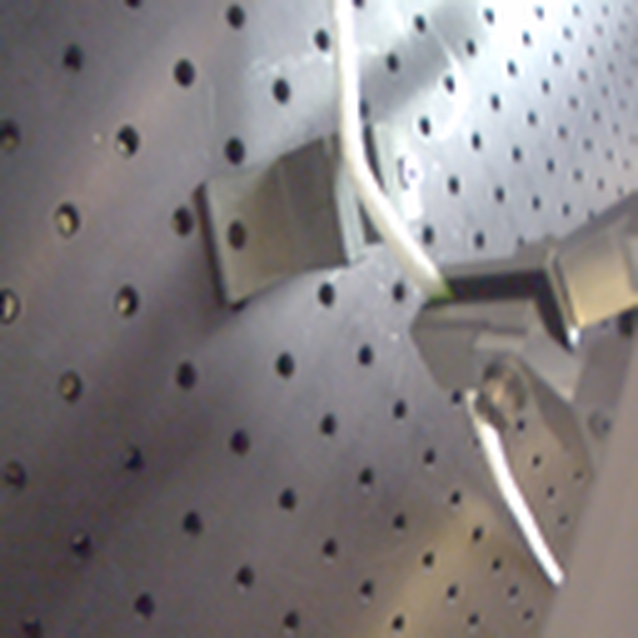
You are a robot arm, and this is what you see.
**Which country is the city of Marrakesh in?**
Morocco

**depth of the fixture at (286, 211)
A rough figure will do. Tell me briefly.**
Along the camera's viewing axis, the fixture at (286, 211) is 169 mm out.

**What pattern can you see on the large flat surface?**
It is covered with a regular grid of small round holes.

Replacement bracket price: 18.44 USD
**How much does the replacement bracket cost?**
18.44 USD

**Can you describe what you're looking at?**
I see a grey metal surface with a bent metal piece on it, a thin white cable or tube, and some metal hardware at the right.

